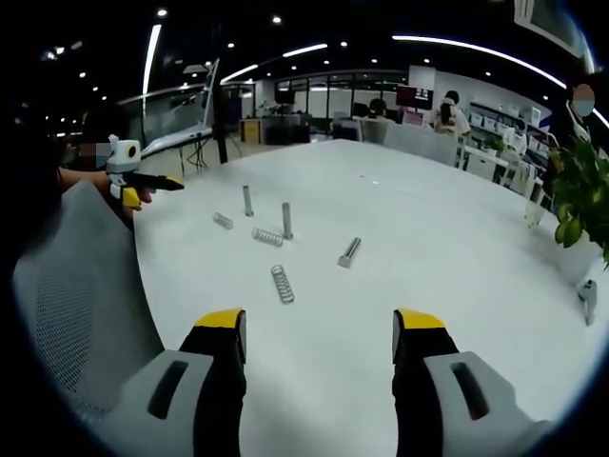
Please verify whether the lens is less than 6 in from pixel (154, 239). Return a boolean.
false
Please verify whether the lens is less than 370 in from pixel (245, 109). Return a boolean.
true
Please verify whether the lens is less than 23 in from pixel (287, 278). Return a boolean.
true
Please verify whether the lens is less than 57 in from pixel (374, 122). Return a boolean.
false
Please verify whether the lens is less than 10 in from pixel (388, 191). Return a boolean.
false
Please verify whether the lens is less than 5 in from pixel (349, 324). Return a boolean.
false
